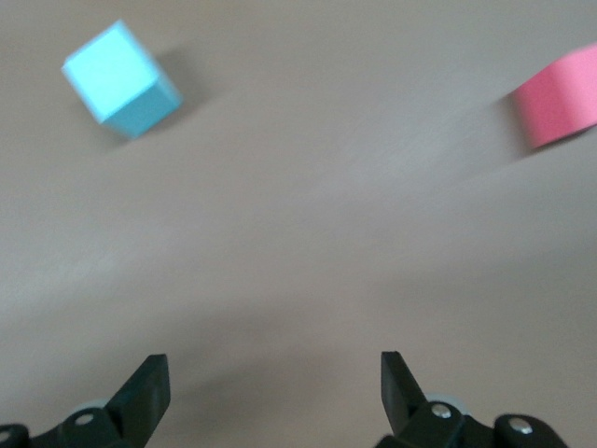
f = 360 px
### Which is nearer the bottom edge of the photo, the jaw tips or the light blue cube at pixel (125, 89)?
the jaw tips

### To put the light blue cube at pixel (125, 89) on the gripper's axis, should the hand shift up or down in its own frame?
up

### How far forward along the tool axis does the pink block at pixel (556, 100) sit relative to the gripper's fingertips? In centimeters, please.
approximately 16.2 centimeters

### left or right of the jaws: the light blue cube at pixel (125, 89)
left

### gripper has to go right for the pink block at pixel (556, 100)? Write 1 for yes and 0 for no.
1

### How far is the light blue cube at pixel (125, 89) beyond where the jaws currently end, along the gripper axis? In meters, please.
approximately 0.156 meters

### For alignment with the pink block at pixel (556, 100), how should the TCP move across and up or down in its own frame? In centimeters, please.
right: 23.3 centimeters / up: 15.0 centimeters

